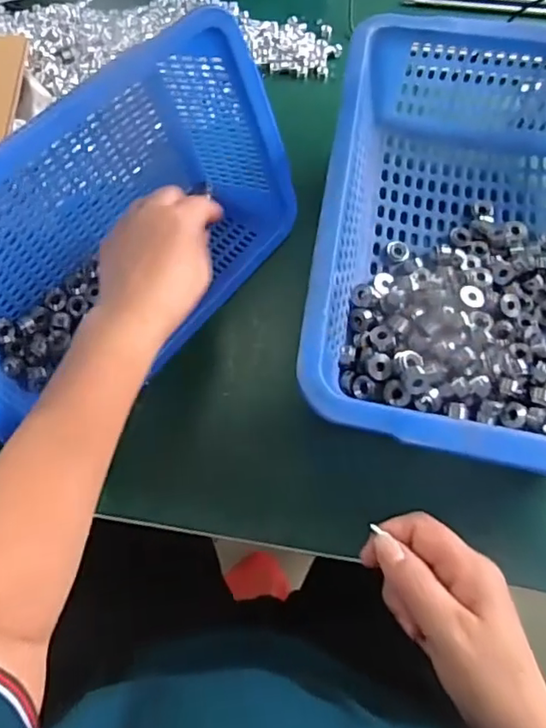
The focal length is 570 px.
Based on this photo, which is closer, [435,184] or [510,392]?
[510,392]

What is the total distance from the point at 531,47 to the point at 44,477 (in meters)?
0.50

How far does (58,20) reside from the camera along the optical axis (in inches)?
23.37

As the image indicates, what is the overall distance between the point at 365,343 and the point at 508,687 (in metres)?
0.23

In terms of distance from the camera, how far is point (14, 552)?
0.34 m

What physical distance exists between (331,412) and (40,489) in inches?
7.13

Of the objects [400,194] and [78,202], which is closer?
[78,202]

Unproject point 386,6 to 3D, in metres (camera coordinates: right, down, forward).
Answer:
(0.139, -0.438, 0.624)

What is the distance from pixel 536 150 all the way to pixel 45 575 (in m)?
0.54

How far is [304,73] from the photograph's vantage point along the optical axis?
23.28 inches

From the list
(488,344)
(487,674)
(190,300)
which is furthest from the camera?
(488,344)

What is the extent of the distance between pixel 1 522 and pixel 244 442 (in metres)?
0.21

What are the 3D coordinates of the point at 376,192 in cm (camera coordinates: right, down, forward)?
(9.9, -17.0, 53.1)

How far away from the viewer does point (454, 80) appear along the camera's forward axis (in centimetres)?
49.2

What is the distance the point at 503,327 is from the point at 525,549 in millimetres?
166

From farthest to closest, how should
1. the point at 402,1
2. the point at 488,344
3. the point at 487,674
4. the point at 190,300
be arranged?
the point at 402,1
the point at 488,344
the point at 190,300
the point at 487,674

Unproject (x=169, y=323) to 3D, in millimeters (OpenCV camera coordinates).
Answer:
(-71, -33, 389)

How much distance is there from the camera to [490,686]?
0.35 m

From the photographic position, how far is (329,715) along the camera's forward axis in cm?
32.8

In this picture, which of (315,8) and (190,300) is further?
(315,8)

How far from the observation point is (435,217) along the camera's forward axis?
53.6cm

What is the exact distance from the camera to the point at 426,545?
37.9 cm

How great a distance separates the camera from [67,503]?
0.36 meters
